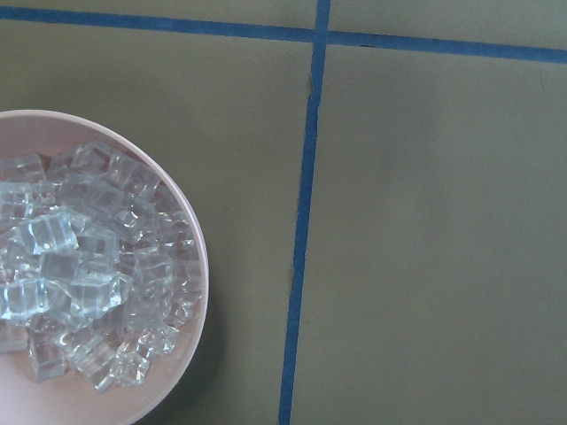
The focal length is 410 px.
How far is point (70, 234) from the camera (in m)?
0.278
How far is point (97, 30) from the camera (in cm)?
32.3
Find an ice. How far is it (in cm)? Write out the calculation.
Pixel: (20, 168)
Opposite edges: (19, 156), (24, 180)
Span in the image = sqrt((24 - 19)^2 + (180 - 156)^2) = 25 px
Physical span ≈ 1.7 cm
Distance from the camera = focal length * physical span / span in the image = 410 * 1.7 / 25 = 27.9 cm
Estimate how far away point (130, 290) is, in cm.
28.4
